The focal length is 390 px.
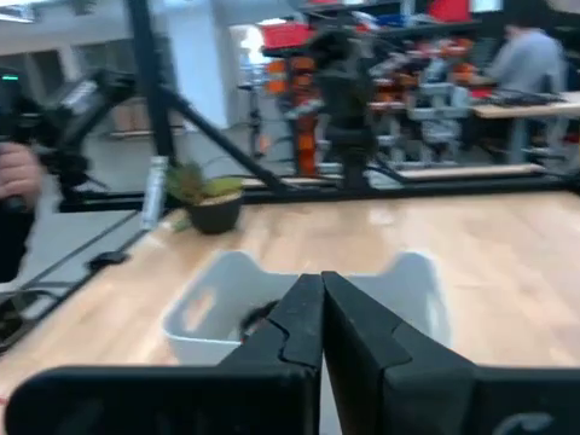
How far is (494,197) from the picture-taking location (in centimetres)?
67.4

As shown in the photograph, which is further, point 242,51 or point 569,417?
point 242,51

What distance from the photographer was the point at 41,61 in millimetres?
4610

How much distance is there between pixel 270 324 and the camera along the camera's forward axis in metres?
0.072

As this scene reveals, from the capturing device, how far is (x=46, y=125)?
705 millimetres

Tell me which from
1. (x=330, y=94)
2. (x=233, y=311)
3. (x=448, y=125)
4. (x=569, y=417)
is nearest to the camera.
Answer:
(x=569, y=417)

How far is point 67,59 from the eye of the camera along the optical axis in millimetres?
4635

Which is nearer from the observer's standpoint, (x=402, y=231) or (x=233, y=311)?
(x=233, y=311)

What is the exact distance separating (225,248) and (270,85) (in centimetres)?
227.0

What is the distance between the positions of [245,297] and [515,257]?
0.333 m

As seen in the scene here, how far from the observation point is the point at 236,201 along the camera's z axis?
0.622 metres

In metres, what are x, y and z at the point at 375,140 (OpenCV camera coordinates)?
(0.151, -0.136, 0.700)

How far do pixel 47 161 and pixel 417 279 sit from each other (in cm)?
75.7

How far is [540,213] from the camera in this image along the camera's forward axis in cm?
59.7

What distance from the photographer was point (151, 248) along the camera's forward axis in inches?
23.84

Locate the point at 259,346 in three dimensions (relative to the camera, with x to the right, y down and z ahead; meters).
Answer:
(-0.005, 0.021, 0.065)

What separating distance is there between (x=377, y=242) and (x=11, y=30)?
5.661 meters
